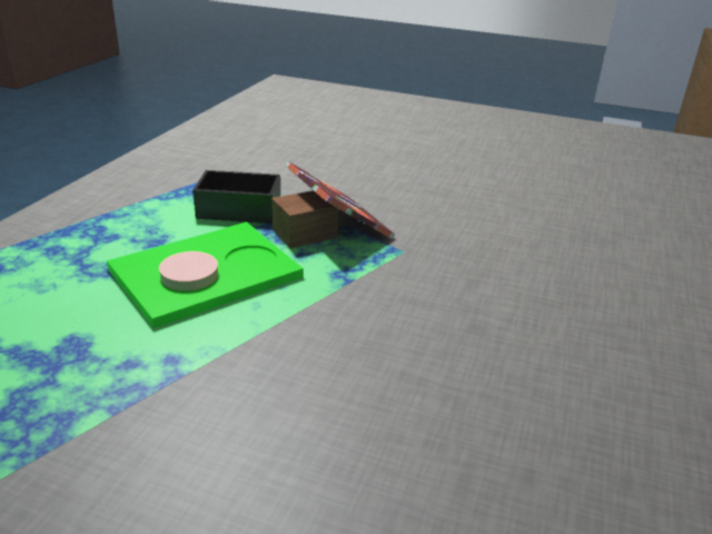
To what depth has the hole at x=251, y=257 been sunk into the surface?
0.003 m
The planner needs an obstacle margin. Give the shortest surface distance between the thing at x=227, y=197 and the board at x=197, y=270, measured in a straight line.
0.020 m
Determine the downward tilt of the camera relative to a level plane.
31°
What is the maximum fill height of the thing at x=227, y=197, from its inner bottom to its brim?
0.032 m
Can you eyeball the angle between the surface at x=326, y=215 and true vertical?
0°
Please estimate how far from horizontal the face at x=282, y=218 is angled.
89°
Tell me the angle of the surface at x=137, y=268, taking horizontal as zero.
0°
